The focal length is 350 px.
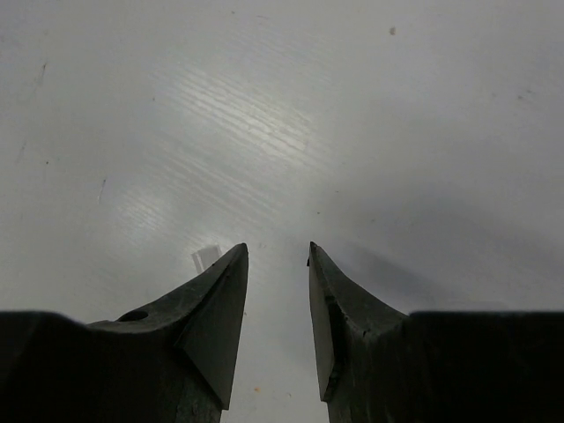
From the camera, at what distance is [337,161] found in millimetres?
210

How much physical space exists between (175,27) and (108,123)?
0.08 metres

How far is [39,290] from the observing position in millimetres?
248

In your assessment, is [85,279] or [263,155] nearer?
[263,155]

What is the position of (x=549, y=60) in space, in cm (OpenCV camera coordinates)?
(14.3, -8.2, 18.8)

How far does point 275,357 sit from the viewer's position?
22.9 centimetres

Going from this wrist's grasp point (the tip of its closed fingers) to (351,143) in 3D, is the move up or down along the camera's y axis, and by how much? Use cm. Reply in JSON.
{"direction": "up", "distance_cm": 5.8}

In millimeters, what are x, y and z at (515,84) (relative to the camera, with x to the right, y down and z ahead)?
(127, -70, 191)

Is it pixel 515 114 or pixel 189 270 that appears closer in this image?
pixel 515 114

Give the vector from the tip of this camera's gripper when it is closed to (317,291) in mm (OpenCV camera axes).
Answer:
(14, 7, -41)

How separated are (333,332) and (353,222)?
0.14 metres

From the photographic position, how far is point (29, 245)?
9.67 inches

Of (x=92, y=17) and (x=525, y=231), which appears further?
(x=92, y=17)

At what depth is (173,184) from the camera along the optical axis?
0.740 ft

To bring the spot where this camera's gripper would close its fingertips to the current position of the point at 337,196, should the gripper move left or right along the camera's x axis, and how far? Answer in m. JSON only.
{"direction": "right", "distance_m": 0.035}

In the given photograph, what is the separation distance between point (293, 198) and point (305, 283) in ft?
0.18

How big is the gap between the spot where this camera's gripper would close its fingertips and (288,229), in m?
0.07

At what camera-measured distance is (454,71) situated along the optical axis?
195 mm

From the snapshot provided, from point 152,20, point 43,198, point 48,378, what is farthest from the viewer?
point 43,198

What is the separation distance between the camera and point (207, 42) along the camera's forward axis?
21.3cm

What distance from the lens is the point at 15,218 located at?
0.24 m

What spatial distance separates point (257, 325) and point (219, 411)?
0.13 metres

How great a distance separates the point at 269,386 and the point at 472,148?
197mm

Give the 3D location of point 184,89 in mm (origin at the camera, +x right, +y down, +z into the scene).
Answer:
(-66, -76, 218)

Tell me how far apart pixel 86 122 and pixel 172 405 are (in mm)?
220

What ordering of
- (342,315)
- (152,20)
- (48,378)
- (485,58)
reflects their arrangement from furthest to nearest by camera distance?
1. (152,20)
2. (485,58)
3. (342,315)
4. (48,378)

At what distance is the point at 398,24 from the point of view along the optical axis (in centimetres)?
19.7
